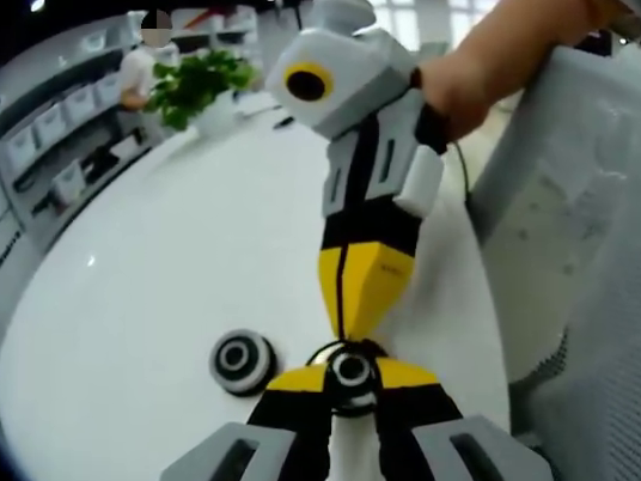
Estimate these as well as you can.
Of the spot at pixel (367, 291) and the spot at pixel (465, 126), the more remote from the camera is the spot at pixel (465, 126).
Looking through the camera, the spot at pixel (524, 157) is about 16.0cm away.
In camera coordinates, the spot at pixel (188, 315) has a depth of 19.3cm.
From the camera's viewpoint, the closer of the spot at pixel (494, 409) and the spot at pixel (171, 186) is the spot at pixel (494, 409).
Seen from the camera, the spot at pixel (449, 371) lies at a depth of 11.8cm.
